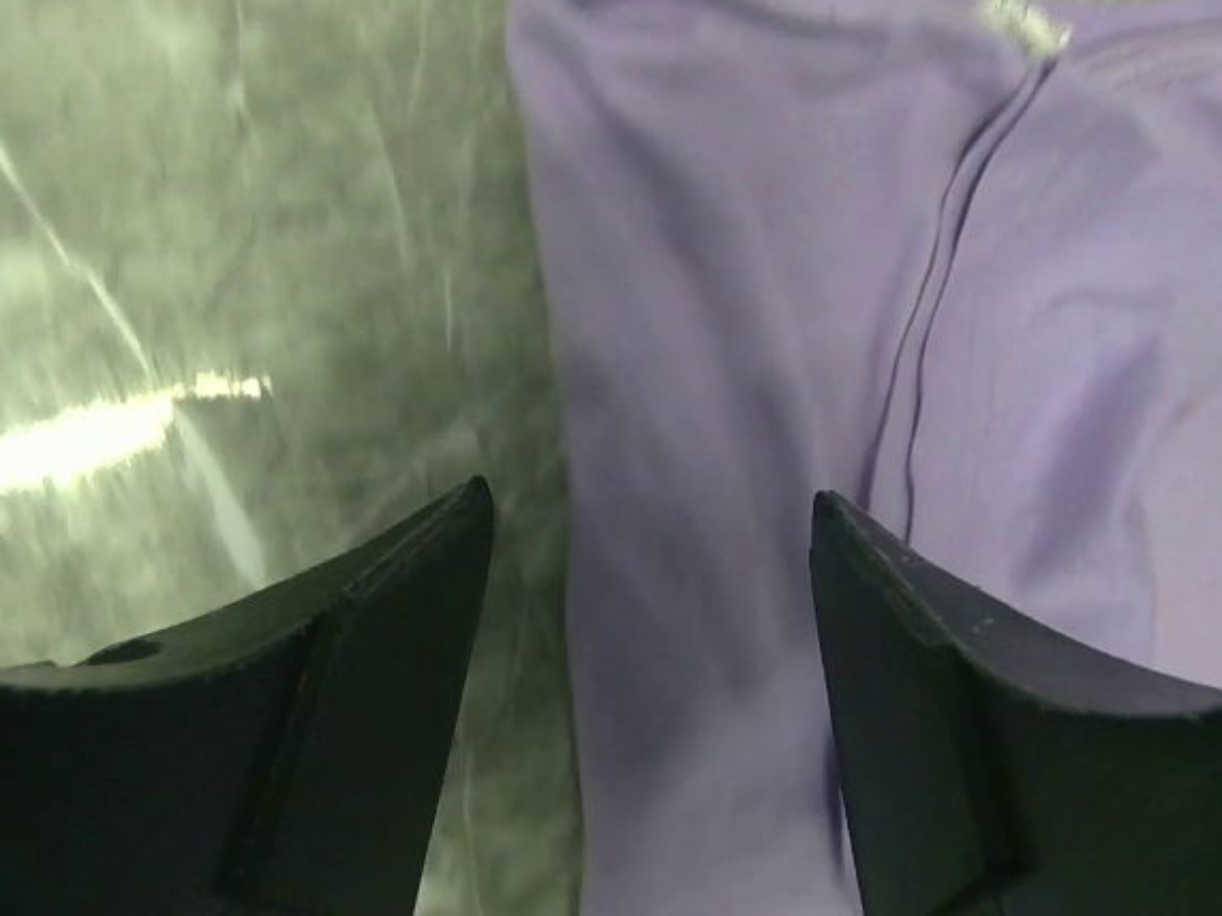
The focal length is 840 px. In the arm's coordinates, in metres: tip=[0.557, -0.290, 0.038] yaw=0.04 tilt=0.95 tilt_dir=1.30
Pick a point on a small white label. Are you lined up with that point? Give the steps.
Small white label: at (1043, 37)
Going straight down, the gripper lands at: (621, 498)
Error right in the image ≈ 0.100 m
Error up in the image ≈ 0.106 m
Image right, in the arm's axes = (cos(yaw), sin(yaw)) = (cos(0.04), sin(0.04)) = (0.999, 0.040)
Image up, in the arm's axes = (-sin(yaw), cos(yaw)) = (-0.040, 0.999)
Move = error right · image right + error up · image up = 0.100 · (0.999, 0.040) + 0.106 · (-0.040, 0.999) = (0.096, 0.110) m
New position = tip + move = (0.557, -0.290) + (0.096, 0.110) = (0.653, -0.180) m
Length of the move = √(0.096² + 0.110²) = 0.146 m
Lined up (within 0.02 m)? 0.146 ≥ 0.02, so no
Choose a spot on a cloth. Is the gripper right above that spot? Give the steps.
Cloth: at (976, 279)
Going straight down, the gripper lands at: (621, 498)
Error right in the image ≈ 0.084 m
Error up in the image ≈ 0.048 m
Image right, in the arm's axes = (cos(yaw), sin(yaw)) = (cos(0.04), sin(0.04)) = (0.999, 0.040)
Image up, in the arm's axes = (-sin(yaw), cos(yaw)) = (-0.040, 0.999)
Move = error right · image right + error up · image up = 0.084 · (0.999, 0.040) + 0.048 · (-0.040, 0.999) = (0.082, 0.051) m
New position = tip + move = (0.557, -0.290) + (0.082, 0.051) = (0.639, -0.239) m
Length of the move = √(0.082² + 0.051²) = 0.097 m
Lined up (within 0.02 m)? 0.097 ≥ 0.02, so no
